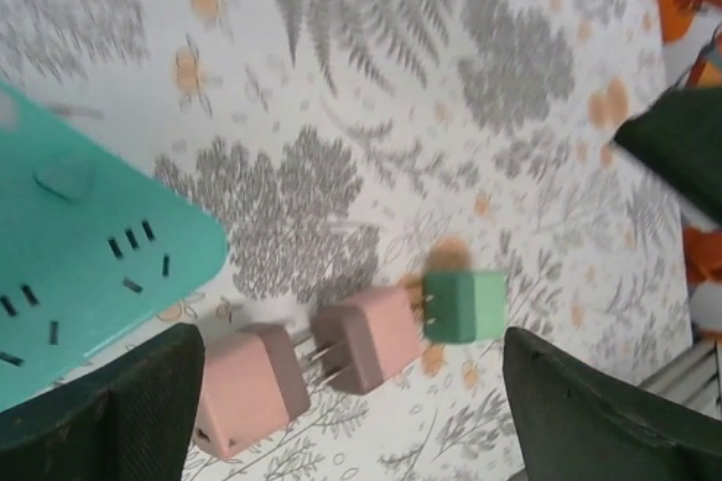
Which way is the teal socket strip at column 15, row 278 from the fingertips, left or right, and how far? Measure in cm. left: 9.7cm
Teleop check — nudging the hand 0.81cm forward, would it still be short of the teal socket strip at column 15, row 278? yes
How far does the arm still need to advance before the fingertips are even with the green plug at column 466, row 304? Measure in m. 0.106m
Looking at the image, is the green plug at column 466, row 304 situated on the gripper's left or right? right
